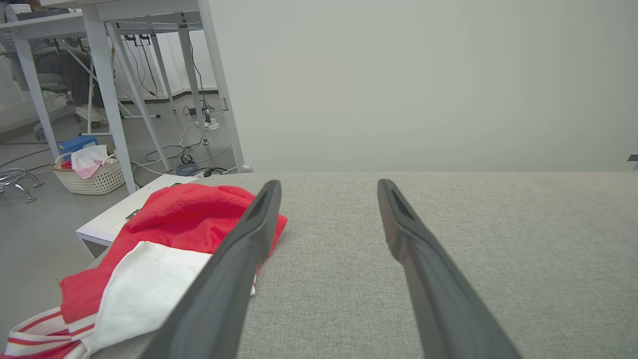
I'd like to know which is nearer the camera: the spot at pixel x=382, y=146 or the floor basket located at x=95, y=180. The spot at pixel x=382, y=146
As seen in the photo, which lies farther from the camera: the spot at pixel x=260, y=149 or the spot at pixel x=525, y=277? The spot at pixel x=260, y=149
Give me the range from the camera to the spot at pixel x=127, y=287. Approximately 216 mm
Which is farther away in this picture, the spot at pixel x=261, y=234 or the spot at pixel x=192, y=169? The spot at pixel x=192, y=169
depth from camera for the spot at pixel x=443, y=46 Approximately 555 mm
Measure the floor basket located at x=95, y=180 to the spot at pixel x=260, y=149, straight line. Approximately 915 mm
